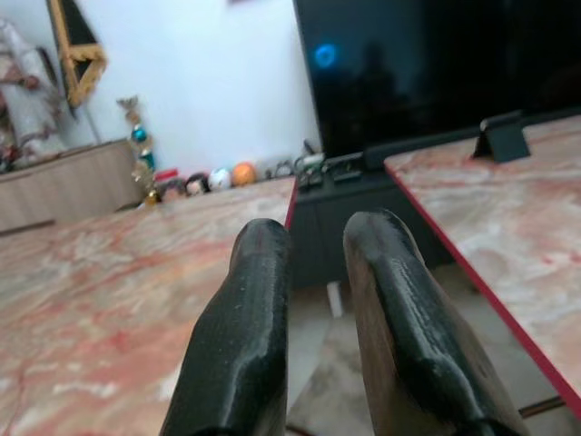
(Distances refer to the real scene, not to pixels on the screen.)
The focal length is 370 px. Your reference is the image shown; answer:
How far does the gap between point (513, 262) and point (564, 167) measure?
1.000ft

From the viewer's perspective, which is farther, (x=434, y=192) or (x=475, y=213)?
(x=434, y=192)

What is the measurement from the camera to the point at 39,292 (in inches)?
23.31

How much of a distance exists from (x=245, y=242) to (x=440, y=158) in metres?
0.77

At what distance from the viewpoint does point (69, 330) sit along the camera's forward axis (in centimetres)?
45.1

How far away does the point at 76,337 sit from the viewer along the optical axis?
42.9 centimetres

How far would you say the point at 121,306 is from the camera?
1.565 ft

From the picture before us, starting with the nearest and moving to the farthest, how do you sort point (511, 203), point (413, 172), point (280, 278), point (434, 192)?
1. point (280, 278)
2. point (511, 203)
3. point (434, 192)
4. point (413, 172)

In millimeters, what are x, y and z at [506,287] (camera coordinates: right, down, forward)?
(192, 62, 330)

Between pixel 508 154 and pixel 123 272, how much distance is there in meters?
0.68

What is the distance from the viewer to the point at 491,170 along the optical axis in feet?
2.06

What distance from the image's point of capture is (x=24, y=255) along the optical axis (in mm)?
833

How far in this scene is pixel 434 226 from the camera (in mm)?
496

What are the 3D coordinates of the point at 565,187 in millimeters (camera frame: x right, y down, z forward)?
(366, -41, 492)

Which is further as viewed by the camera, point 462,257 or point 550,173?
point 550,173

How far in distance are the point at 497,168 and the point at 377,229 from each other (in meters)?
0.64

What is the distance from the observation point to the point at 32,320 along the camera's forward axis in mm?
501

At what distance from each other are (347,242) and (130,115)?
173.1cm

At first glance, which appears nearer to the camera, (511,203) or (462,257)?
(462,257)

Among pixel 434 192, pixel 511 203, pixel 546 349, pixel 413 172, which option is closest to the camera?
pixel 546 349

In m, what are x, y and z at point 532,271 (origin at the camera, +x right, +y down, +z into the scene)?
(0.223, 0.049, 0.340)

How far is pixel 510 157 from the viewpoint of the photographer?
0.65 metres

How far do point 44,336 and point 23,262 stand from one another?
42.3cm
